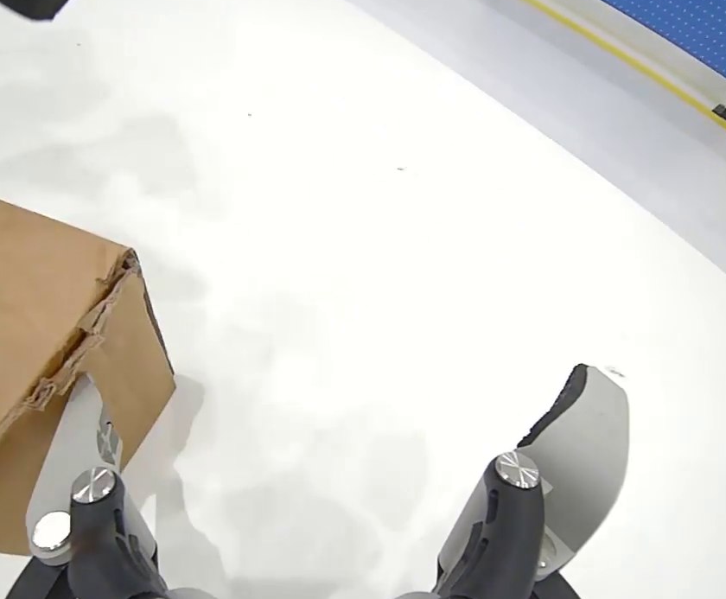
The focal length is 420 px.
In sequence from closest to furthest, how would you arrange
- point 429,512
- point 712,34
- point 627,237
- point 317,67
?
point 429,512 → point 627,237 → point 317,67 → point 712,34

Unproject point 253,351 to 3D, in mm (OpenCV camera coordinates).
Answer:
(-55, 27, 196)

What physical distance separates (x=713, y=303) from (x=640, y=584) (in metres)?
0.20

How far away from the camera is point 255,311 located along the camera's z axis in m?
0.21

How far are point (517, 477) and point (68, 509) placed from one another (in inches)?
3.42

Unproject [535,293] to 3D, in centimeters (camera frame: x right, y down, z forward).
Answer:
(9.8, -0.1, 25.7)

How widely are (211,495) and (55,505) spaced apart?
0.09 metres

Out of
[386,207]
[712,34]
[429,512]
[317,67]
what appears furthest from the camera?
[712,34]

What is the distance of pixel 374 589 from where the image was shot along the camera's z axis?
14.8 cm

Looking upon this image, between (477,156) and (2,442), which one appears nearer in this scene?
(2,442)

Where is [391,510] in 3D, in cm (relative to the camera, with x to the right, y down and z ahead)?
(1.0, 8.9, 16.7)

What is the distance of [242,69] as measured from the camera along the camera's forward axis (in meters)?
0.33

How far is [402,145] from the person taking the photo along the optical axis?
31.3cm

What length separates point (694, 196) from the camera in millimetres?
1659

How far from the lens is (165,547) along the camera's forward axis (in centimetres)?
14.0

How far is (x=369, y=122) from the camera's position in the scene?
322mm

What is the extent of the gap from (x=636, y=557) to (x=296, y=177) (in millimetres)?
269

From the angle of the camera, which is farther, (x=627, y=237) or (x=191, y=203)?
(x=627, y=237)

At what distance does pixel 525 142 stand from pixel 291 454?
0.30 metres

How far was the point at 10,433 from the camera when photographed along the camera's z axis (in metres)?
0.09

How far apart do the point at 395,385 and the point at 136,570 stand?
149mm

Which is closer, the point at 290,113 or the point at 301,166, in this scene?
the point at 301,166

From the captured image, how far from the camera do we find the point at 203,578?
13.7 centimetres
